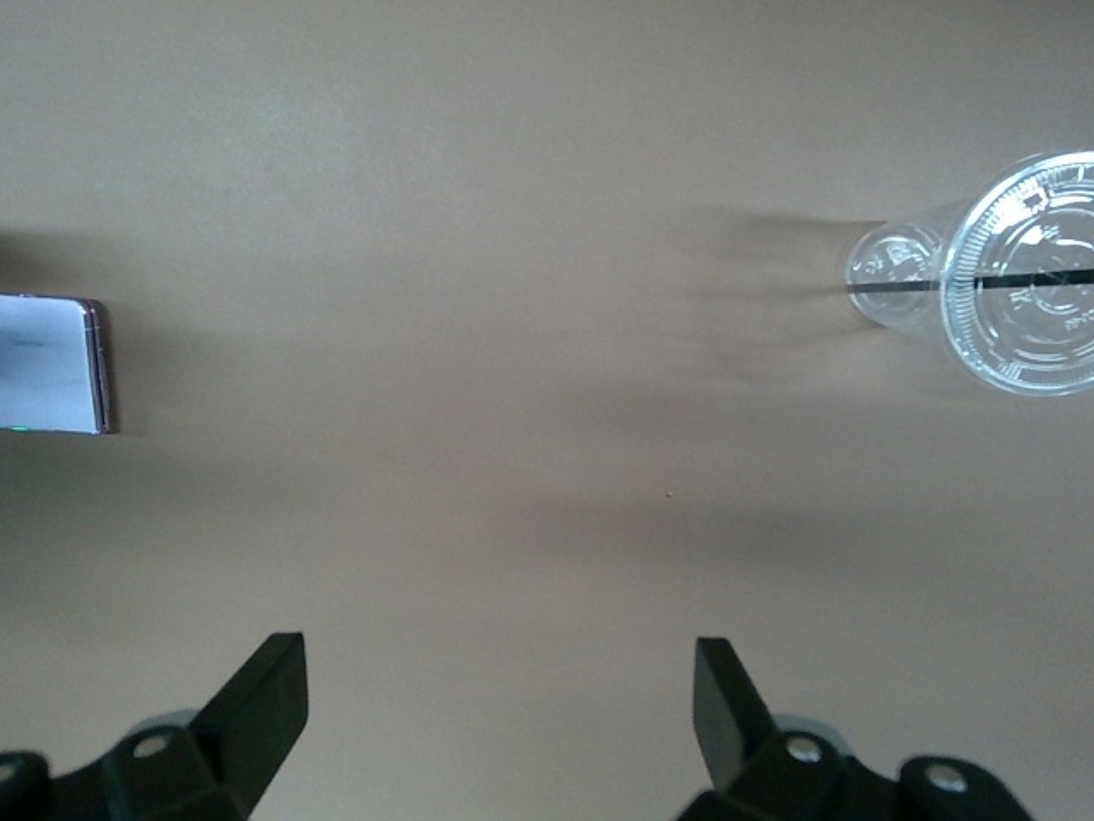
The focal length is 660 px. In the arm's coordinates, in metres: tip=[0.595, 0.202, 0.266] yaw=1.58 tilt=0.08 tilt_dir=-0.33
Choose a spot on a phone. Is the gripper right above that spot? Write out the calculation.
Phone: at (55, 389)
Going straight down, the gripper lands at: (540, 427)
Offset right in the picture ≈ -0.304 m
Offset up in the picture ≈ 0.032 m
Picture right, in the arm's axes = (cos(yaw), sin(yaw)) = (cos(1.58), sin(1.58)) = (-0.009, 1.000)
Picture up, in the arm's axes = (-sin(yaw), cos(yaw)) = (-1.000, -0.009)
Move = offset right × picture right + offset up × picture up = -0.304 × (-0.009, 1.000) + 0.032 × (-1.000, -0.009) = (-0.029, -0.304) m
New position = tip + move = (0.595, 0.202) + (-0.029, -0.304) = (0.566, -0.102) m
Length of the move = √((-0.029)² + (-0.304)²) = 0.305 m
Lined up (within 0.02 m)? 0.305 ≥ 0.02, so no
